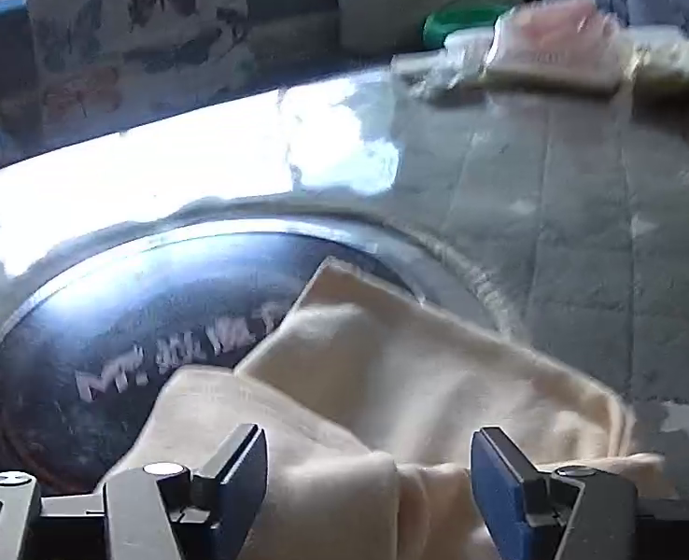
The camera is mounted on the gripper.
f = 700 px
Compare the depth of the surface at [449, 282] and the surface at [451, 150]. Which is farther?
the surface at [451, 150]
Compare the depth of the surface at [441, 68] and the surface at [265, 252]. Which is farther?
the surface at [441, 68]
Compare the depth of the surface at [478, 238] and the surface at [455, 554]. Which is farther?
the surface at [478, 238]
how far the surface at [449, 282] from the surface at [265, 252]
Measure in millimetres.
roughly 110 mm
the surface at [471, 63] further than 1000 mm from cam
no
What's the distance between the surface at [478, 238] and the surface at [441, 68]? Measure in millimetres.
roughly 303 mm
